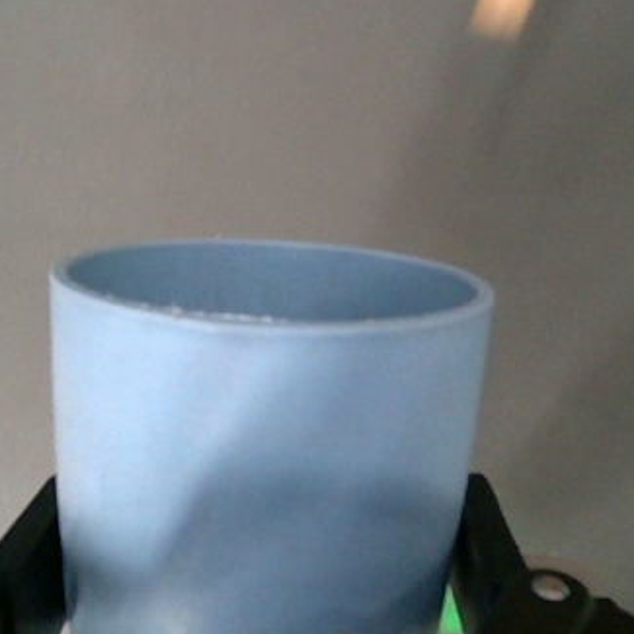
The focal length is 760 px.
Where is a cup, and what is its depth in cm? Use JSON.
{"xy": [268, 398], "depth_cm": 9.8}
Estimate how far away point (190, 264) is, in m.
0.17
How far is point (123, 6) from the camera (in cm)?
50.4
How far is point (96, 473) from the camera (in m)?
0.11
